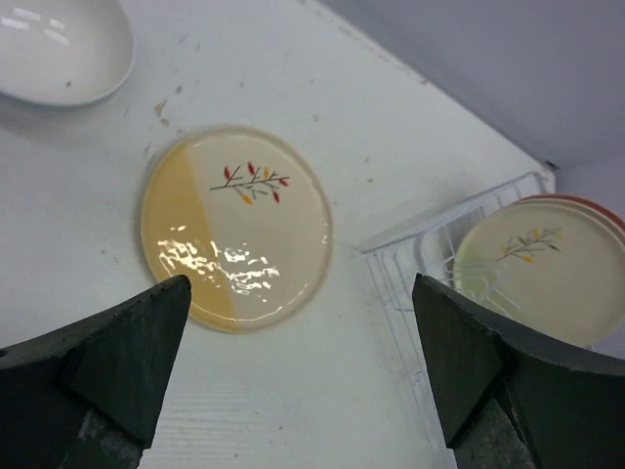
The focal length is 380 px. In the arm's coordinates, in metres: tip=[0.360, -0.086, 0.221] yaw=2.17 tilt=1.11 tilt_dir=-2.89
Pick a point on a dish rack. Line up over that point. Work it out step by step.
Dish rack: pixel (426, 248)
Spot straight below the gripper: (156, 298)
Gap right in the image ≈ 0.364 m
Gap up in the image ≈ 0.074 m
Image right, in the arm's axes = (cos(yaw), sin(yaw)) = (cos(2.17), sin(2.17)) = (-0.564, 0.826)
Image up, in the arm's axes = (-sin(yaw), cos(yaw)) = (-0.826, -0.564)
Move = gap right × image right + gap up × image up = 0.364 × (-0.564, 0.826) + 0.074 × (-0.826, -0.564) = (-0.266, 0.259) m
Goal = tip + move = (0.360, -0.086) + (-0.266, 0.259) = (0.094, 0.173) m
Distance to move = √((-0.266)² + 0.259²) = 0.371 m
Lined up to begin with (within 0.02 m)? 0.371 ≥ 0.02, so no
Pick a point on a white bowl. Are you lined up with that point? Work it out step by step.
White bowl: pixel (65, 49)
Spot straight below the gripper: (156, 298)
Gap right in the image ≈ -0.087 m
Gap up in the image ≈ 0.205 m
Image right, in the arm's axes = (cos(yaw), sin(yaw)) = (cos(2.17), sin(2.17)) = (-0.564, 0.826)
Image up, in the arm's axes = (-sin(yaw), cos(yaw)) = (-0.826, -0.564)
Move = gap right × image right + gap up × image up = -0.087 × (-0.564, 0.826) + 0.205 × (-0.826, -0.564) = (-0.120, -0.187) m
Goal = tip + move = (0.360, -0.086) + (-0.120, -0.187) = (0.240, -0.273) m
Distance to move = √((-0.120)² + (-0.187)²) = 0.222 m
Lined up (within 0.02 m)? 0.222 ≥ 0.02, so no
